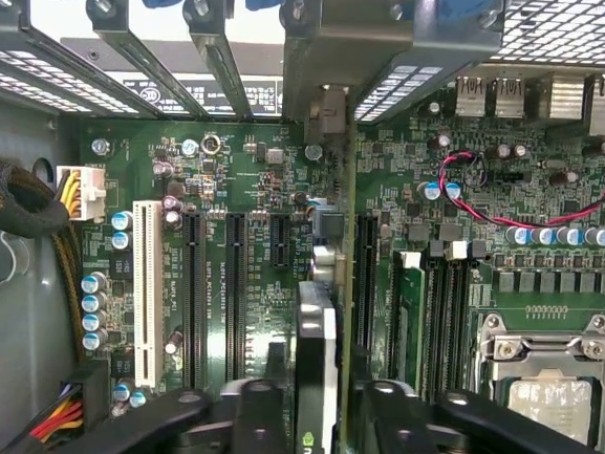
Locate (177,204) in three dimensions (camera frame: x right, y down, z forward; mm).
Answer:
(-58, -10, 191)

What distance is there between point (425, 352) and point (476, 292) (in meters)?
0.040

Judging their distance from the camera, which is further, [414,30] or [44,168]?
[44,168]

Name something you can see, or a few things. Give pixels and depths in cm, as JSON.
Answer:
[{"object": "green motherboard", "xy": [254, 179], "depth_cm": 19.7}, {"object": "seated RAM stick", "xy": [408, 316], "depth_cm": 18.9}, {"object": "CPU socket", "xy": [552, 389], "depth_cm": 20.8}, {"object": "gpu", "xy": [317, 325], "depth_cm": 12.8}]

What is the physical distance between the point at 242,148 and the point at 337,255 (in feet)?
0.272

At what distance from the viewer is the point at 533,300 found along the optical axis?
0.686 ft

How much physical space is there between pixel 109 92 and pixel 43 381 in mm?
128

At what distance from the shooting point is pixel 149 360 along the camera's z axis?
189mm

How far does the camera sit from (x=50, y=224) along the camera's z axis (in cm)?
14.6

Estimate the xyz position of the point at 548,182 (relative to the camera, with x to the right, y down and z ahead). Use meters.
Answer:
(0.122, -0.022, 0.205)

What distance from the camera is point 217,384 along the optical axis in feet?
0.664

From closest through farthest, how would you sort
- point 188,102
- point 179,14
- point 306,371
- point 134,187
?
point 179,14
point 306,371
point 188,102
point 134,187

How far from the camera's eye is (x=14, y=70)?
0.374 ft

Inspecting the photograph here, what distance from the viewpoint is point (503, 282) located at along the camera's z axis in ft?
0.669

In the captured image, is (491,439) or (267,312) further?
(267,312)

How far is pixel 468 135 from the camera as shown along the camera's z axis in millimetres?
199

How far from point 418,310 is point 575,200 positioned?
104 millimetres

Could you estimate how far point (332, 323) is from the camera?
128mm
